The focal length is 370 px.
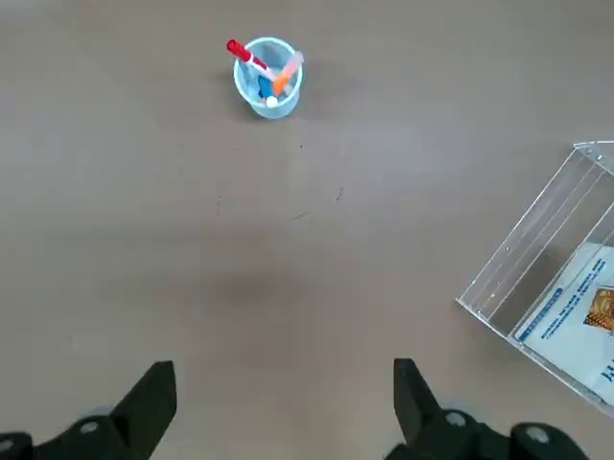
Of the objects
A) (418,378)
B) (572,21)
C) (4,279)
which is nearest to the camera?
(418,378)

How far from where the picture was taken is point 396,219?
1.983 feet

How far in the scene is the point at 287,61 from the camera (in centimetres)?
51.7

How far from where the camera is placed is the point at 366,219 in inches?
23.83

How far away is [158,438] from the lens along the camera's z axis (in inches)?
4.97

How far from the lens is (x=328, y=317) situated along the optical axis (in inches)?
24.62

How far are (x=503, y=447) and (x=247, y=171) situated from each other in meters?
0.549

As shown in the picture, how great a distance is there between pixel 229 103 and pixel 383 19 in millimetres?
271

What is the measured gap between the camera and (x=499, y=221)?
602 mm

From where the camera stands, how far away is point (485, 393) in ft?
2.091

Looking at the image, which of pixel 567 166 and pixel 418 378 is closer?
pixel 418 378

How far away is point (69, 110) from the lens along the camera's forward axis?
1.941 ft

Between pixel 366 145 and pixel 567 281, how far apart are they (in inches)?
13.71

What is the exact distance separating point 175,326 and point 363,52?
1.783 ft

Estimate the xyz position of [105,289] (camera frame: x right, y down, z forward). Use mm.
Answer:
(-344, 99, 625)

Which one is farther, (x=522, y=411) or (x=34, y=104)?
(x=522, y=411)

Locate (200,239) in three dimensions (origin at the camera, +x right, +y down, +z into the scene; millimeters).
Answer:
(-179, 12, 613)
